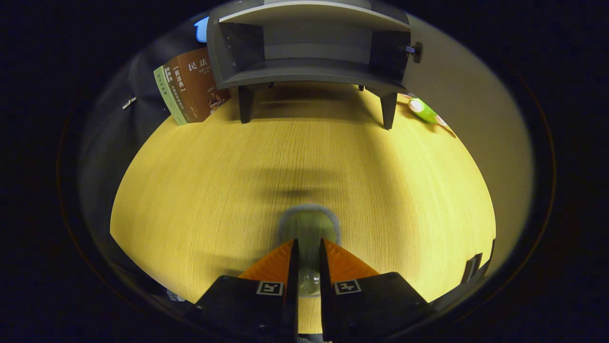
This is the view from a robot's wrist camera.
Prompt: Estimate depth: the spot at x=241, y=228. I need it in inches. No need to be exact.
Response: About 7 inches

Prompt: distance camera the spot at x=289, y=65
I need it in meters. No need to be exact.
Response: About 0.25 meters

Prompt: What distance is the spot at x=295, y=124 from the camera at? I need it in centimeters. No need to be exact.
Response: About 30 centimeters

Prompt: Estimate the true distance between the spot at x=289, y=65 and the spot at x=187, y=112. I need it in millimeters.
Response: About 313 millimeters

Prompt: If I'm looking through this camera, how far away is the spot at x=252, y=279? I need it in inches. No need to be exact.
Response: About 3 inches

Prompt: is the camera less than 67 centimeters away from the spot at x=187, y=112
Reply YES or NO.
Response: YES

